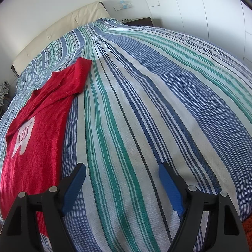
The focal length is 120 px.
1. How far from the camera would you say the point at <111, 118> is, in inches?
6.1 inches
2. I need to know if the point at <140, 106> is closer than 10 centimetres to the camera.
no
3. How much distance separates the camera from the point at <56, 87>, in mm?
283 millimetres
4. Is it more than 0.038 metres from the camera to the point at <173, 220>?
yes
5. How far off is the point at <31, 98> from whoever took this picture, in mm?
374 millimetres
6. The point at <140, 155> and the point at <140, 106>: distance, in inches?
2.5 inches
